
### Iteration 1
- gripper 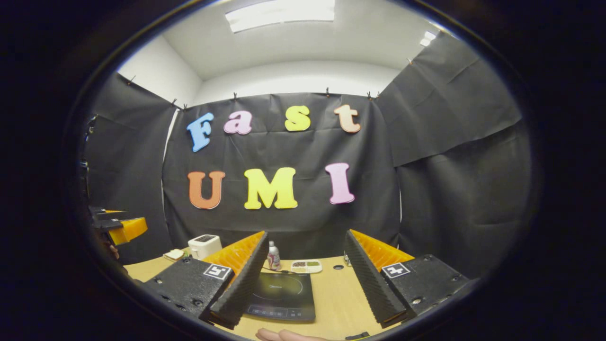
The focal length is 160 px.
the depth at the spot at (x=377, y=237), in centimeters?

90

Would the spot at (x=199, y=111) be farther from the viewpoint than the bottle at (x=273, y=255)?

Yes

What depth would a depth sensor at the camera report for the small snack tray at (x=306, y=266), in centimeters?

67


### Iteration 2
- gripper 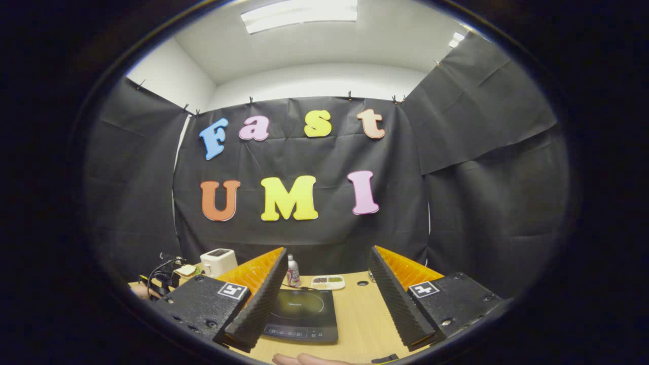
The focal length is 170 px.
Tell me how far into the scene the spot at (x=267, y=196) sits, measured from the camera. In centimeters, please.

101

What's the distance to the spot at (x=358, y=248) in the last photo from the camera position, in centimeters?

93

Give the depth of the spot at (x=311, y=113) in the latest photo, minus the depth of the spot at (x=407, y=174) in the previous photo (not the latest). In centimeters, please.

32


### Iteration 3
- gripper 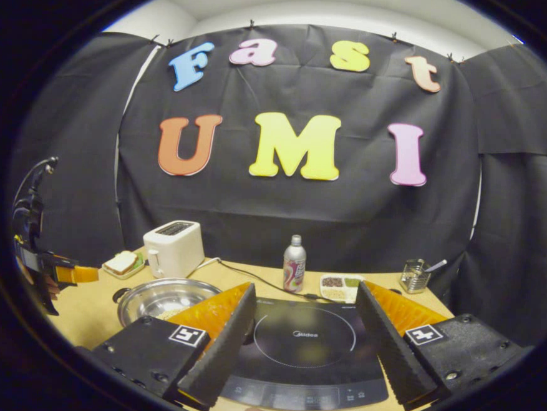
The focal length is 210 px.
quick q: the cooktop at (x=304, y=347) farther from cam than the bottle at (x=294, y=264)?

No

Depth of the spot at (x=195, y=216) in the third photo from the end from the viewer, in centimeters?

87


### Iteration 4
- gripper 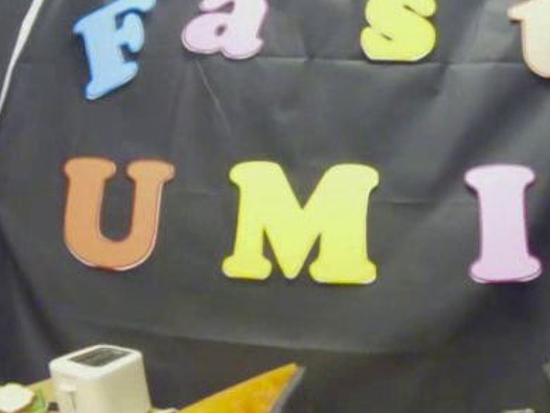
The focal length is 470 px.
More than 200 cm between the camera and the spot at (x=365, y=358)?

No

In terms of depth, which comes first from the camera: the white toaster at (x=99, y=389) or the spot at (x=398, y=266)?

white toaster at (x=99, y=389)

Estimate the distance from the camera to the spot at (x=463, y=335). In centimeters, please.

92

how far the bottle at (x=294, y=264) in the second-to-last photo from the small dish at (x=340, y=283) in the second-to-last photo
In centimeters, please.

19

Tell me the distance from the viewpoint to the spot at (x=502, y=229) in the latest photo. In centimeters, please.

93

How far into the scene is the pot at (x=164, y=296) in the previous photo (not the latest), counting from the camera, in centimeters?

37

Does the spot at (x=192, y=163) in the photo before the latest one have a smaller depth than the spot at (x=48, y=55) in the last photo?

Yes

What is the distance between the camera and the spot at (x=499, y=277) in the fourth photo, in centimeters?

91

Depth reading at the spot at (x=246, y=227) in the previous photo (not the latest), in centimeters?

83

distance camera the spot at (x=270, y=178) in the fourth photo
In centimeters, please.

111

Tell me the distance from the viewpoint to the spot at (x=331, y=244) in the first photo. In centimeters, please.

91

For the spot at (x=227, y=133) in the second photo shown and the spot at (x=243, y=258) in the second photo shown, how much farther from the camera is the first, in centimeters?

21

